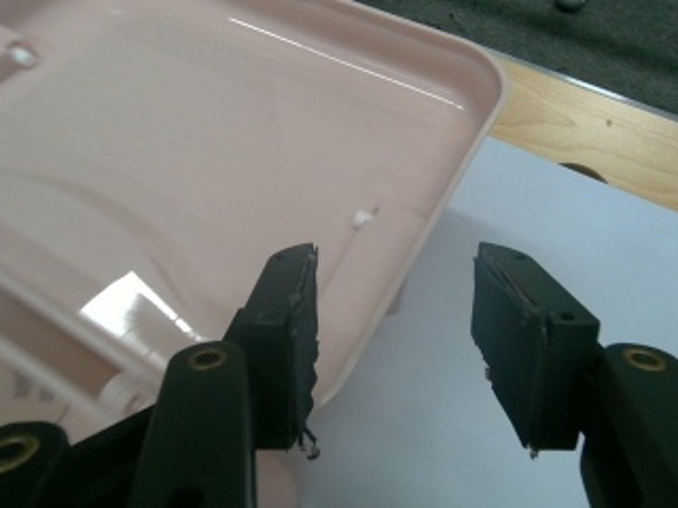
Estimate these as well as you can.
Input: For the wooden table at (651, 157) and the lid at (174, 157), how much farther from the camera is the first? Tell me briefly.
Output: Close to 10.4 cm.
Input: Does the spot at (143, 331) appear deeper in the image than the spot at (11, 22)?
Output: no
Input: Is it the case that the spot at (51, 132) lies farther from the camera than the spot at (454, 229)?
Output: no
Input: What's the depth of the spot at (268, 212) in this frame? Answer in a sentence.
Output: The spot at (268, 212) sits about 16.5 cm away.
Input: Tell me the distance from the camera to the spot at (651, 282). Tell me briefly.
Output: 23.2 cm or so.
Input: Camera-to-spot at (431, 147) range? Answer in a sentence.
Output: It's 17.1 cm away.
